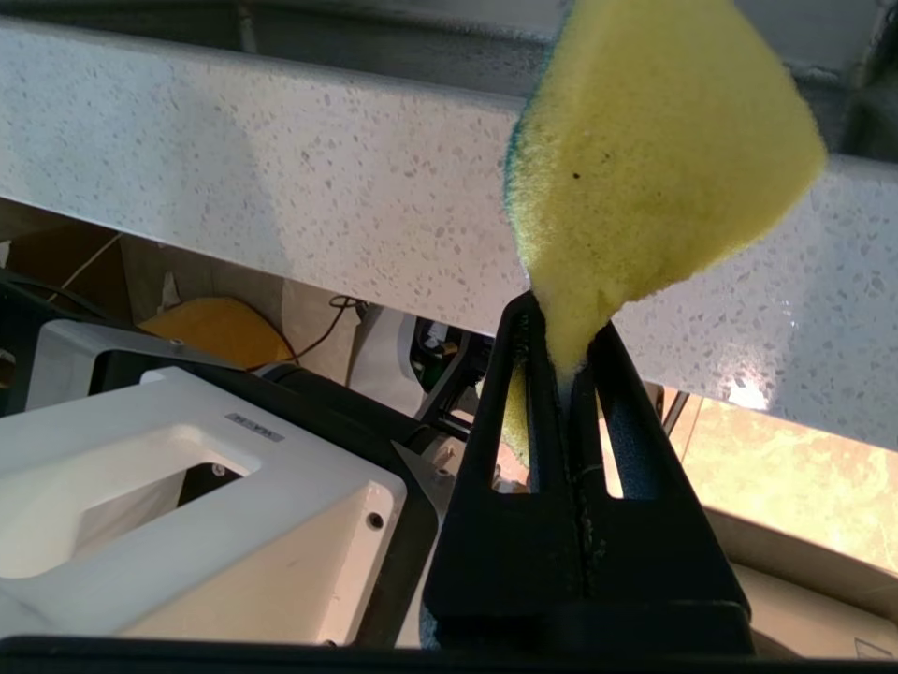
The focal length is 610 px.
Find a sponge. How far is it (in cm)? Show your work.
Position in the image: (654, 160)
Edge pixels: (515, 241), (764, 42)
Span in the image = √((764 - 515)² + (241 - 42)²) = 319 px
Actual span ≈ 5.4 cm
Distance = focal length · actual span / span in the image = 610 · 5.4 / 319 = 10.3 cm
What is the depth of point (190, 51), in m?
0.295
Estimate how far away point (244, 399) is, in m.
0.446
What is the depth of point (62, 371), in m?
0.436
